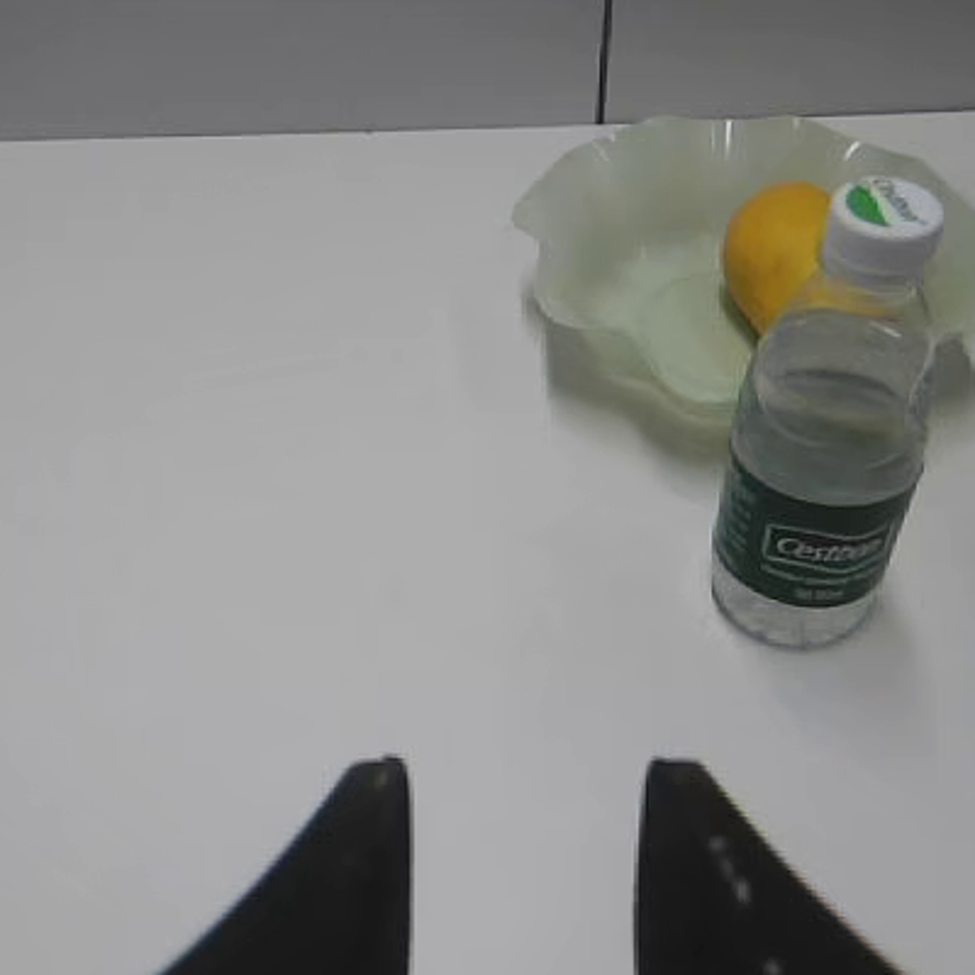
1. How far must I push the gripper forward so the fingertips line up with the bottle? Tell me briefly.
Around 9.9 inches to go.
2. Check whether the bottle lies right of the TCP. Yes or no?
yes
